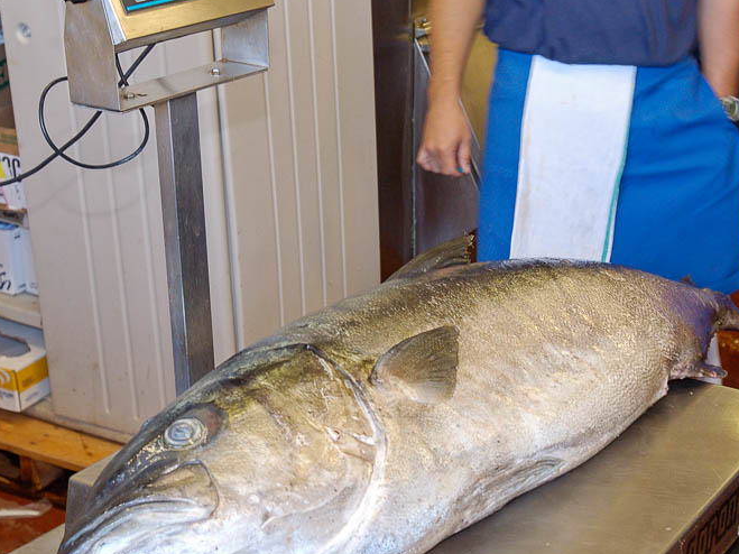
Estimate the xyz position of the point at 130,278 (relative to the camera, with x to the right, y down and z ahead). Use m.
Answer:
(-0.58, 0.00, 2.90)

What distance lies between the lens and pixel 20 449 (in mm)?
3066

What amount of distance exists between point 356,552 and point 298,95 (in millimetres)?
1801

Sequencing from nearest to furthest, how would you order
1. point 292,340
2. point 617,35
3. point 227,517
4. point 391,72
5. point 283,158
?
point 227,517, point 292,340, point 617,35, point 283,158, point 391,72

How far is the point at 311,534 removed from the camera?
1166mm

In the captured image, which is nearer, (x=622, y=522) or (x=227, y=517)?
(x=227, y=517)

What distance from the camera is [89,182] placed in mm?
2870

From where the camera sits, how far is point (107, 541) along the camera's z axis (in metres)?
1.11

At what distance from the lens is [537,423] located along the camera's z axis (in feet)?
4.50

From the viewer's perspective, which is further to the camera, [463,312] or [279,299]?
[279,299]

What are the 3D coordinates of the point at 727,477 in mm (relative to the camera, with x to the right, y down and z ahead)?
(442, 248, 1429)

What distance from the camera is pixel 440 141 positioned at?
2.22m

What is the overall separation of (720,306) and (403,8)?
1.88 metres

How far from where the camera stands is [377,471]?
1.22m

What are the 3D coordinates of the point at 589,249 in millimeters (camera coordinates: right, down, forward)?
(418, -52, 2213)

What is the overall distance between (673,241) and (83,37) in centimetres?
119

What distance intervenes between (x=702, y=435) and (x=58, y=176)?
188cm

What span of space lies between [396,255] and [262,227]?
0.84 m

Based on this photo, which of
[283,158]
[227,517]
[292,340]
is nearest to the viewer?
[227,517]

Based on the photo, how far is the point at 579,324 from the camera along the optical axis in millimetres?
1475

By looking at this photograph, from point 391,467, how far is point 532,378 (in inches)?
9.8

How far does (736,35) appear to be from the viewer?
7.05 feet

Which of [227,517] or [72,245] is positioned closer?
[227,517]
